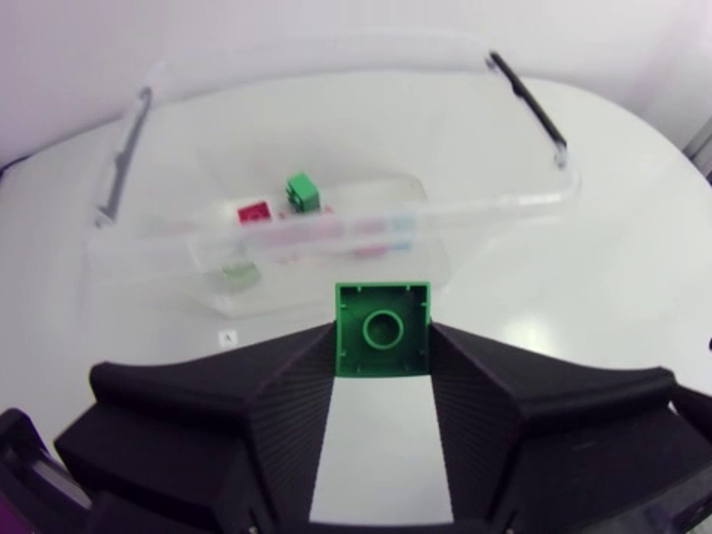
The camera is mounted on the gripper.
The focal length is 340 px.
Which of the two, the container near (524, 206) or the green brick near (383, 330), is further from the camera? container
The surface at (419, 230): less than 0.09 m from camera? no
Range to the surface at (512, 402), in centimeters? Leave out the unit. 4.3
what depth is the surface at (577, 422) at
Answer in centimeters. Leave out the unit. 3.7
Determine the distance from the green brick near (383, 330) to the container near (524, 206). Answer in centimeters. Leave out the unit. 10.5
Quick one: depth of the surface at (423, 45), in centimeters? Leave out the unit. 20.7
